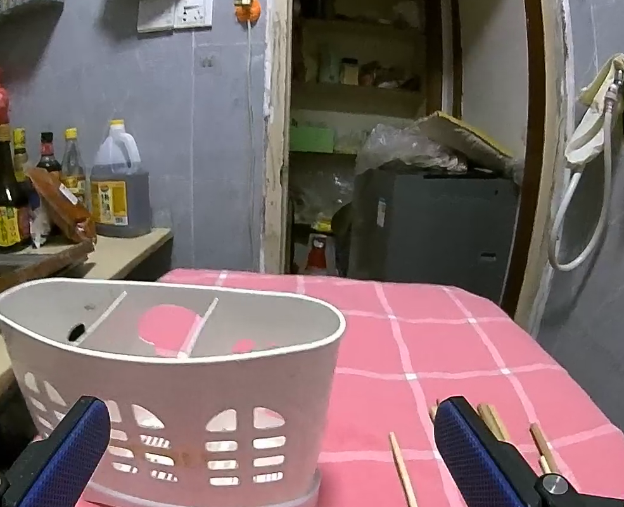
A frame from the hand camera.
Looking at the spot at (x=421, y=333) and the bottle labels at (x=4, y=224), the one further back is the bottle labels at (x=4, y=224).
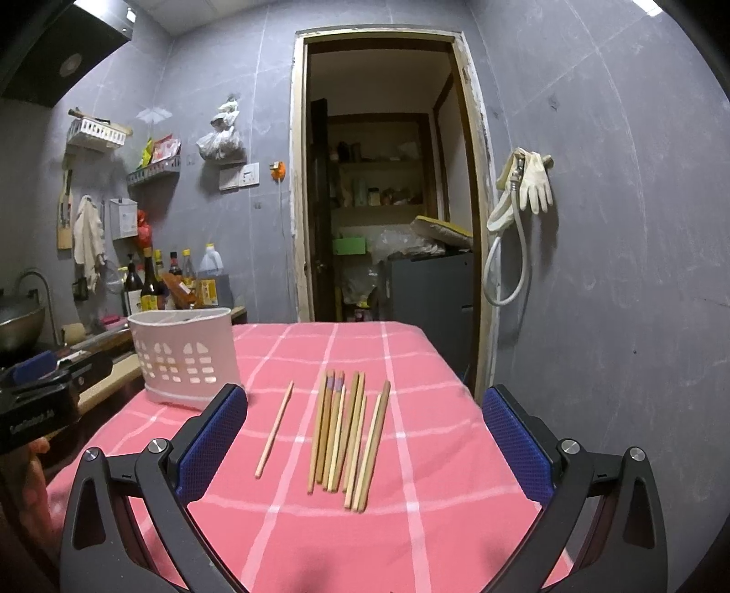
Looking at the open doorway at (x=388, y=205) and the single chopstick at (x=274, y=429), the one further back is the open doorway.
